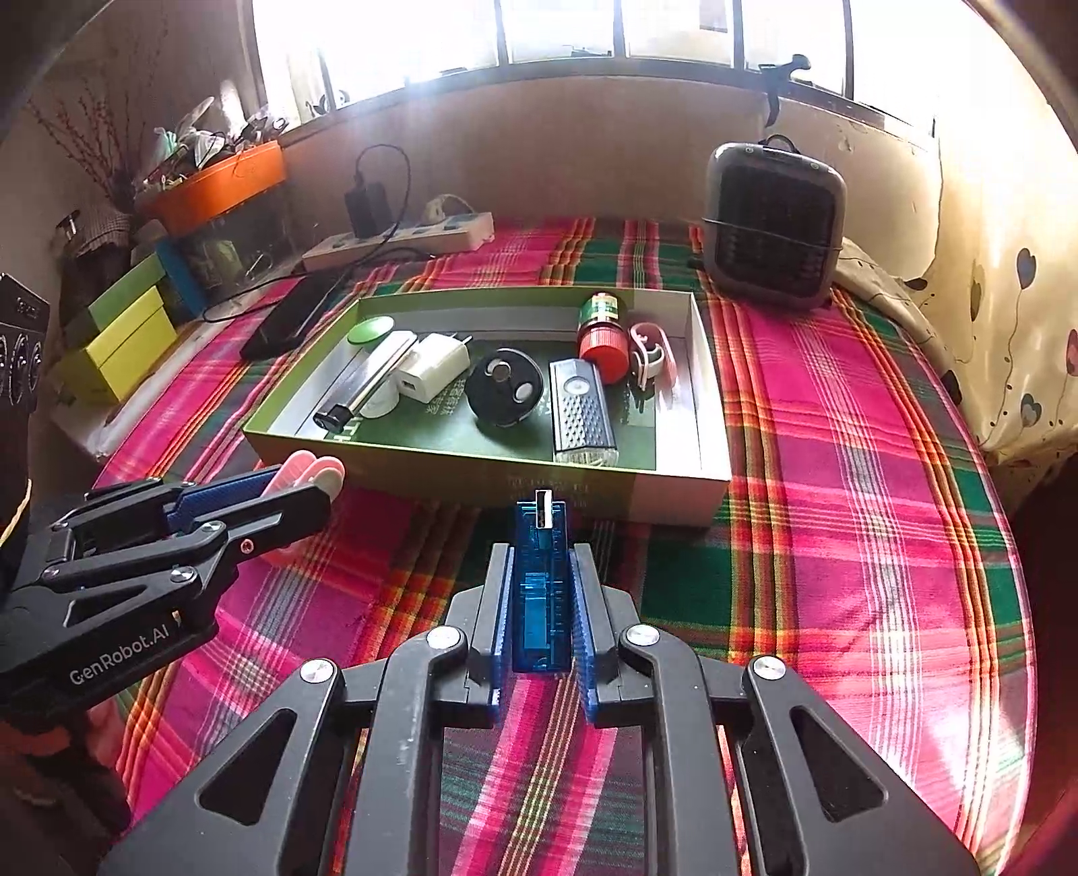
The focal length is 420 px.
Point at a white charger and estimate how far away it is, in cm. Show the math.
Position in the image: (436, 360)
Endpoints: (400, 392), (460, 340)
Span in the image = sqrt((460 - 400)**2 + (392 - 340)**2) = 79 px
Real span ~ 4.8 cm
Distance = focal length * real span / span in the image = 420 * 4.8 / 79 = 25.5 cm
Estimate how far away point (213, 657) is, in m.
0.139
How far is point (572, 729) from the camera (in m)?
0.122
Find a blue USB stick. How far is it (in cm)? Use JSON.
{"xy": [540, 552], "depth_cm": 11.5}
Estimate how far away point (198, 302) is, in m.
0.464
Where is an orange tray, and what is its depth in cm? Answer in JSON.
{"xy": [241, 168], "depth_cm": 37.1}
